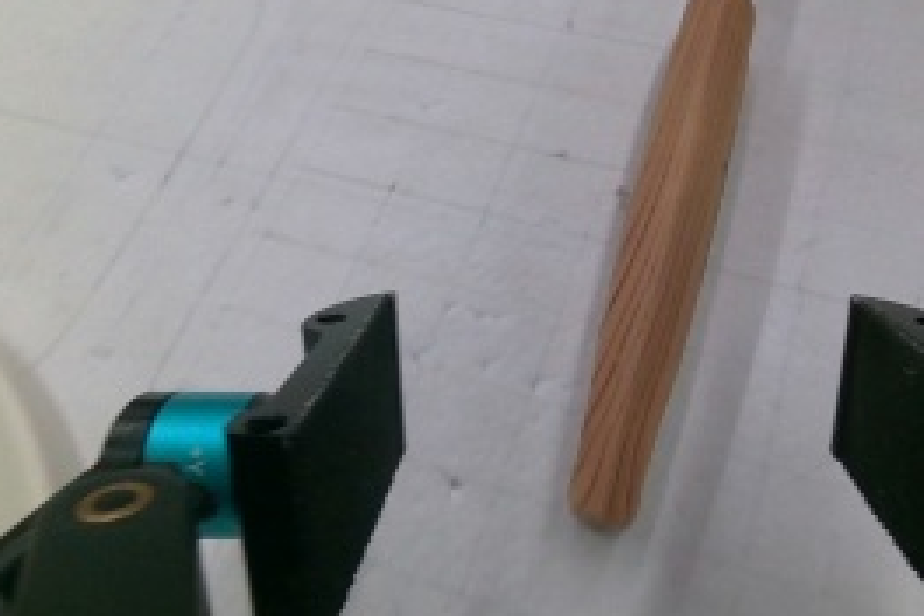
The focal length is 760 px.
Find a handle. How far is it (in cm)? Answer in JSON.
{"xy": [673, 225], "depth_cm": 15.0}
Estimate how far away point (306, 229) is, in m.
0.18
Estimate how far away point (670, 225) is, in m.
0.15
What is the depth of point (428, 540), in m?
0.14
